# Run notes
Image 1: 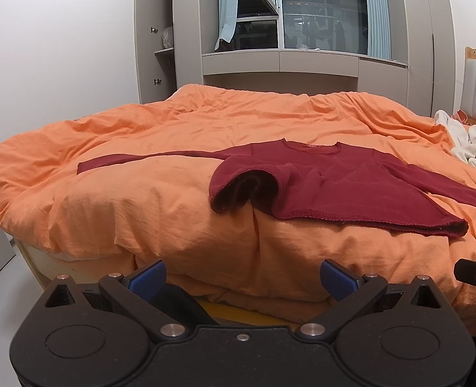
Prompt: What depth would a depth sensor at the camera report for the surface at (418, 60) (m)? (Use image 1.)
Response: 1.380 m

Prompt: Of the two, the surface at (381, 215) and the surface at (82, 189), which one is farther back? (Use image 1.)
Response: The surface at (82, 189)

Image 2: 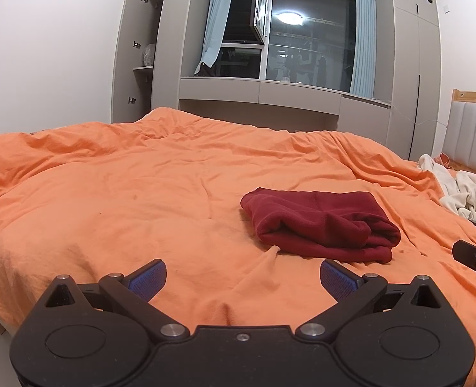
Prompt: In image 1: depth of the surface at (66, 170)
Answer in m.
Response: 0.492 m

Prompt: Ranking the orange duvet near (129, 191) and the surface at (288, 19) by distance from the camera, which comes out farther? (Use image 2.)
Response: The surface at (288, 19)

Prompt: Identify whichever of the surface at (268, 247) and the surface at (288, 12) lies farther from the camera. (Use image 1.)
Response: The surface at (288, 12)

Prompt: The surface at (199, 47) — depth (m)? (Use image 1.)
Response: 1.877 m

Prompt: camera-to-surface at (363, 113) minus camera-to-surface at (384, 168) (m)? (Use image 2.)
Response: 0.847 m

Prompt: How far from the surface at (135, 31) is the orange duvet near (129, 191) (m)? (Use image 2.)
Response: 2.114 m

